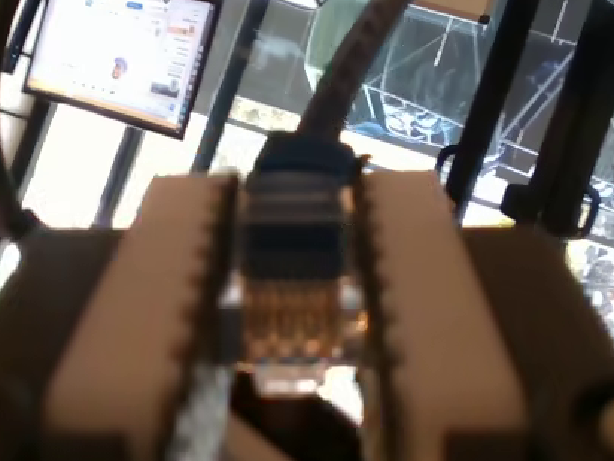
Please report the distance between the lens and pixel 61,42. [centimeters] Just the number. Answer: 223.7
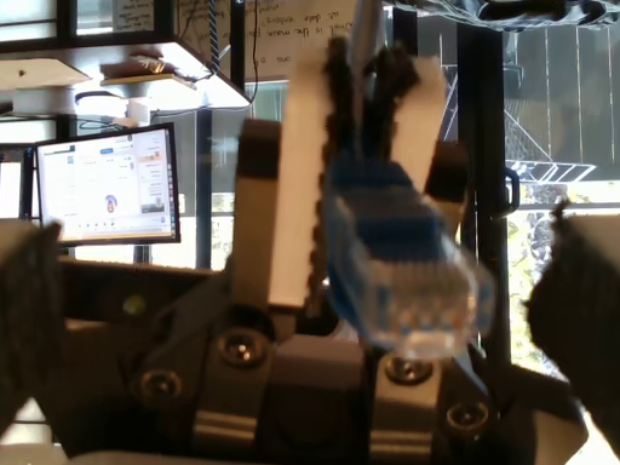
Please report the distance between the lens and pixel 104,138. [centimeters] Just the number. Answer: 216.9
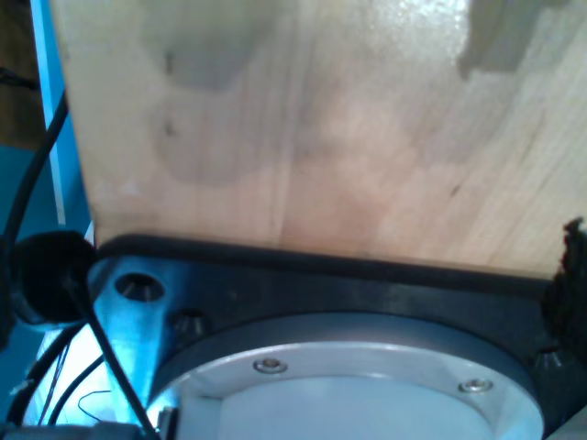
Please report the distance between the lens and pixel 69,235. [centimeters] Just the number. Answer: 15.0
